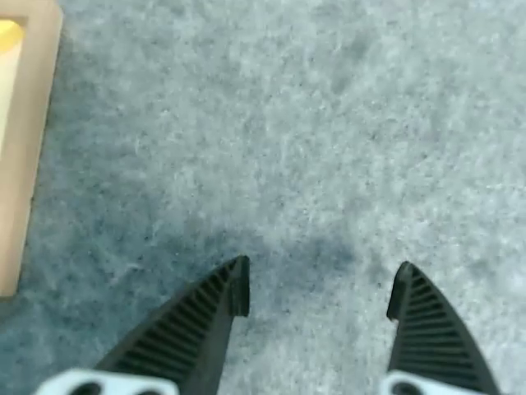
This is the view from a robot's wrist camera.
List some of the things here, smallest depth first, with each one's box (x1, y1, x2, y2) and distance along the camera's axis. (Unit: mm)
1. wooden tray: [0, 0, 62, 296], 150 mm
2. yellow object: [0, 20, 24, 54], 154 mm

